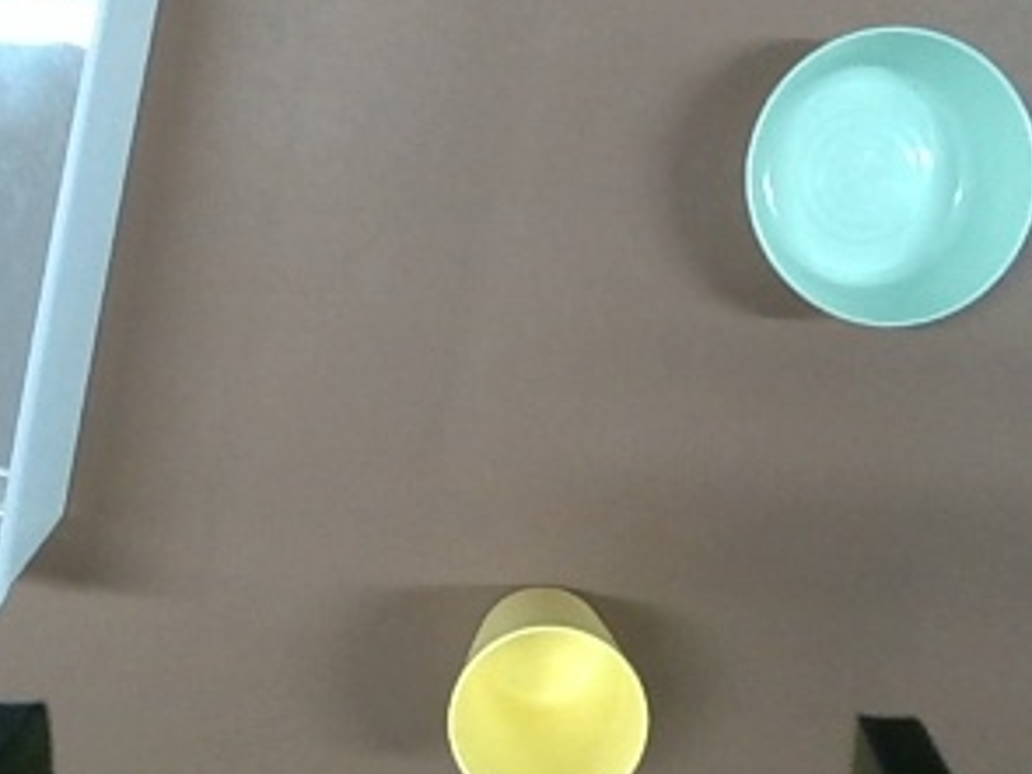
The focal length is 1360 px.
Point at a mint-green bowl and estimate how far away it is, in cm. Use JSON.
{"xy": [897, 155], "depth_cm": 58.7}
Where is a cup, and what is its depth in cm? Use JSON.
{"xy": [547, 702], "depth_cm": 58.8}
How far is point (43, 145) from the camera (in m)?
0.575
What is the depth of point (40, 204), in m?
0.577
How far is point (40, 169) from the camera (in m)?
0.576
